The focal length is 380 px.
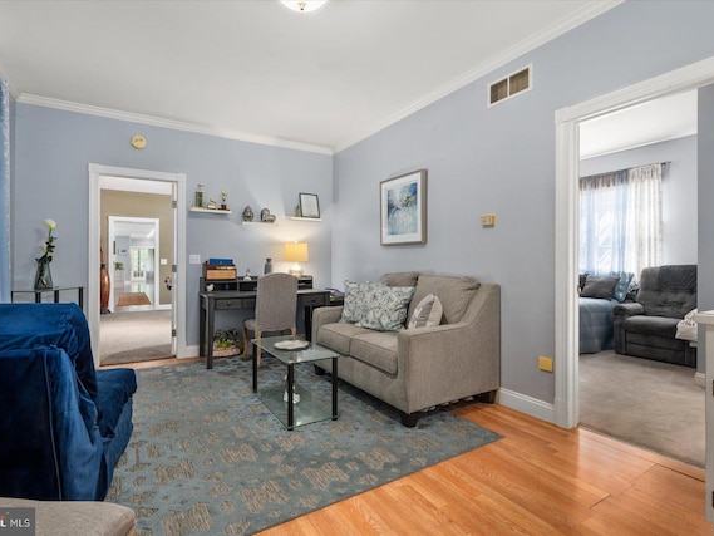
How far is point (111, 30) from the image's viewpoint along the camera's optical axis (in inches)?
102

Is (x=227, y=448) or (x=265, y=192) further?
(x=265, y=192)

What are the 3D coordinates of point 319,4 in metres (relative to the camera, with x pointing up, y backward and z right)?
(1.56, -2.24, -0.22)

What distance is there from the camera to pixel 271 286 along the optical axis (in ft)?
12.8

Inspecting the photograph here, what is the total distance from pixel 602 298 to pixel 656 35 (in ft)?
12.0

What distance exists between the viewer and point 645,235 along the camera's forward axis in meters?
5.11

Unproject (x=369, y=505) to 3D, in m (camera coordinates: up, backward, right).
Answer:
(-1.08, -1.72, 0.06)

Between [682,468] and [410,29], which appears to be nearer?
[682,468]

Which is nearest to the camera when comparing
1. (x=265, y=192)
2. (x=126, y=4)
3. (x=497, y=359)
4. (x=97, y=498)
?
(x=97, y=498)

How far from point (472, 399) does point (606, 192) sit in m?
4.27

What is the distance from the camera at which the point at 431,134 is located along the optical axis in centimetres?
362

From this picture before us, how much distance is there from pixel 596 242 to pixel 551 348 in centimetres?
388

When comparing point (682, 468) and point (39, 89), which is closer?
point (682, 468)

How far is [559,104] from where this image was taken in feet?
8.45

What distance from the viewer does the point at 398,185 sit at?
3983 millimetres

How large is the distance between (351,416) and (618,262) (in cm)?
466

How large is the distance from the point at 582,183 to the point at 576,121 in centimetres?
397

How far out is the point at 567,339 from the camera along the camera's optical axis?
8.30 feet

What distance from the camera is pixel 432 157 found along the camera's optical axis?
360cm

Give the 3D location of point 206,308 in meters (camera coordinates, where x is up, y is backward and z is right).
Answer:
(-0.43, -3.99, -1.60)

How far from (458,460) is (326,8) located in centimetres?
281

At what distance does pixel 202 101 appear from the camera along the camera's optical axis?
3.72m

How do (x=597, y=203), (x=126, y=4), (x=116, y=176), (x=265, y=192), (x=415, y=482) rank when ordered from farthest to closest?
(x=597, y=203) > (x=265, y=192) > (x=116, y=176) > (x=126, y=4) > (x=415, y=482)
